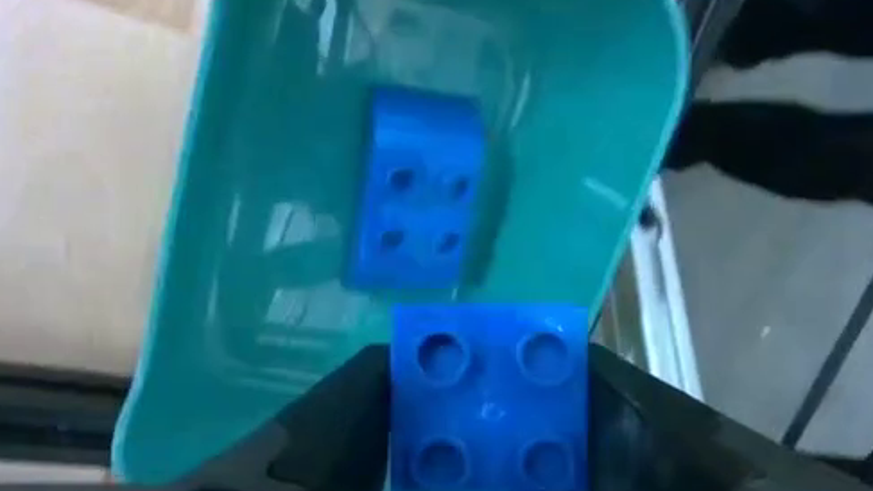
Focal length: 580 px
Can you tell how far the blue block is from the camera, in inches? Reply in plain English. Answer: About 3.5 inches from the camera.
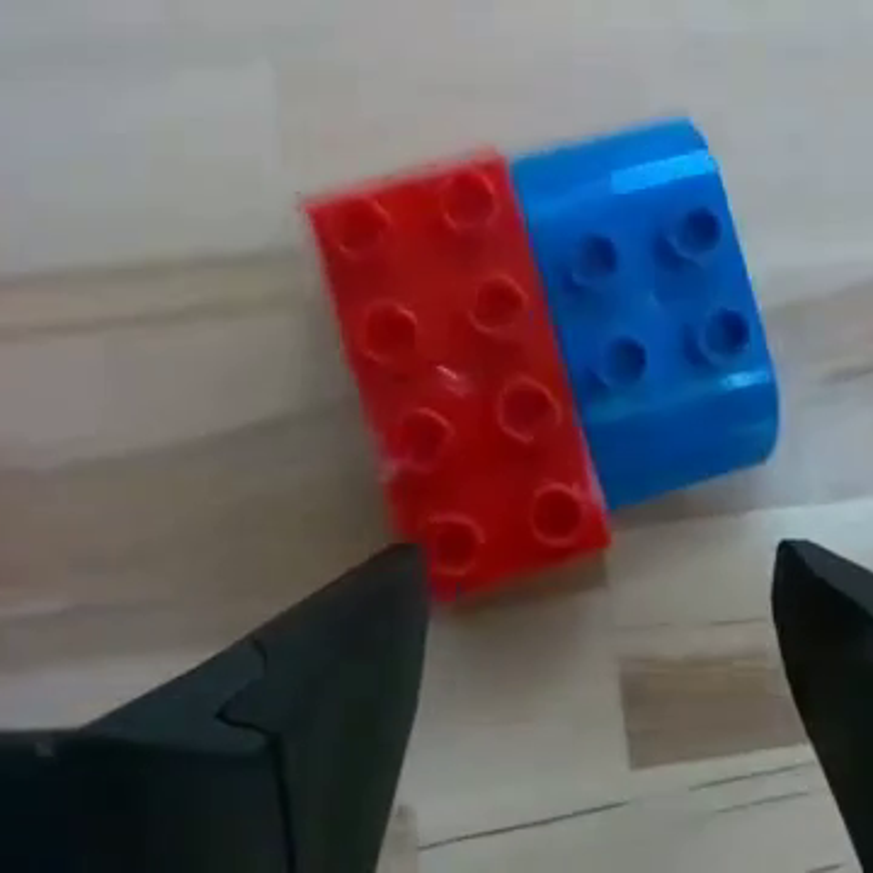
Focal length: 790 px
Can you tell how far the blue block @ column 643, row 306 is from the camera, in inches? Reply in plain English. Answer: About 4.5 inches from the camera.
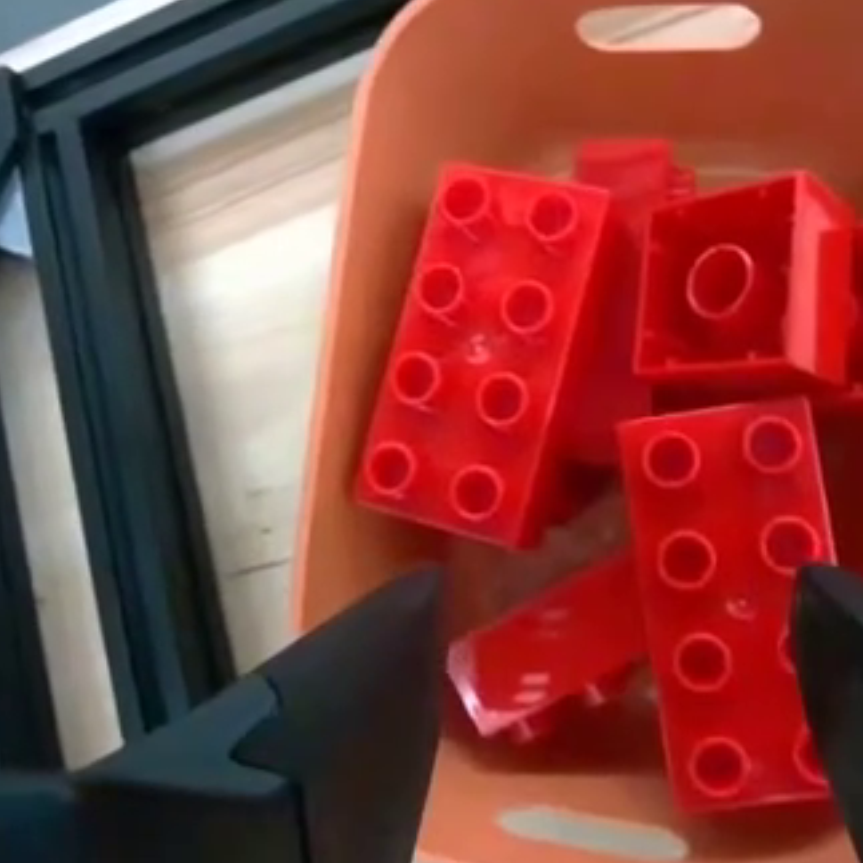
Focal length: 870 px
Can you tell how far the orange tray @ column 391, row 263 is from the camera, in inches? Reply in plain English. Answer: About 6.5 inches from the camera.
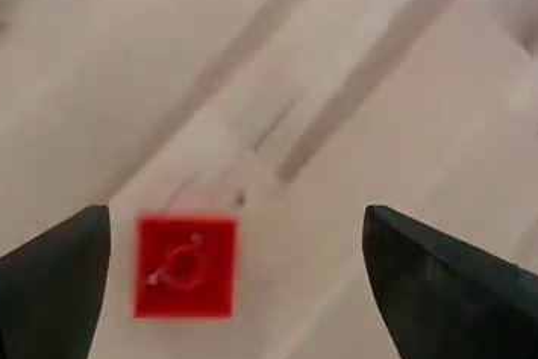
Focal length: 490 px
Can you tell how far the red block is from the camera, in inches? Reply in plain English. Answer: About 6.9 inches from the camera.
